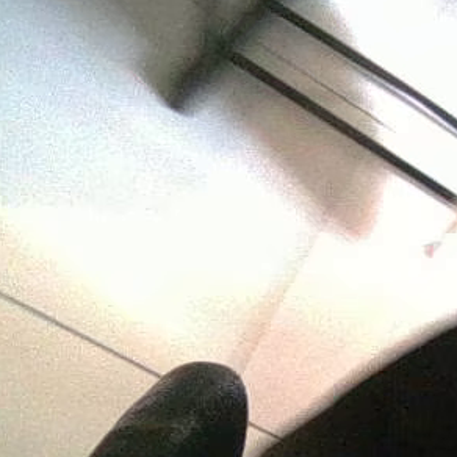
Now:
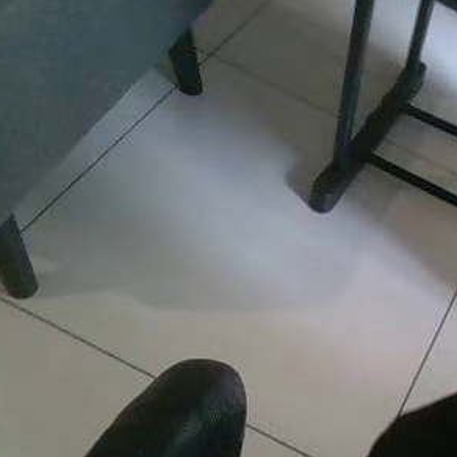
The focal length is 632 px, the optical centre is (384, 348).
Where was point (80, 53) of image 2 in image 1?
out of view
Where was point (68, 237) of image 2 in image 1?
out of view
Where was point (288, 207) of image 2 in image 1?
[142, 100]
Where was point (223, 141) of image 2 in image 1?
[63, 14]
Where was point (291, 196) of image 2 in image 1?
[145, 88]
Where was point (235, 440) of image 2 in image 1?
on the gripper
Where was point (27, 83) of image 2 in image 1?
out of view
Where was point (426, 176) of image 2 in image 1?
[298, 86]
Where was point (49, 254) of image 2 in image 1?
out of view
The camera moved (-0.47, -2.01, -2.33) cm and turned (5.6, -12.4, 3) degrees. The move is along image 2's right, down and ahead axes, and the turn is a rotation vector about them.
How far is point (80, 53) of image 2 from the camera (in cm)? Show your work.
In image 1: out of view, so can't triangulate
Depth by eye ≈ 53.6 cm
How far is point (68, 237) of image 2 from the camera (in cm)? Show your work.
In image 1: out of view, so can't triangulate
Depth by eye ≈ 79.3 cm
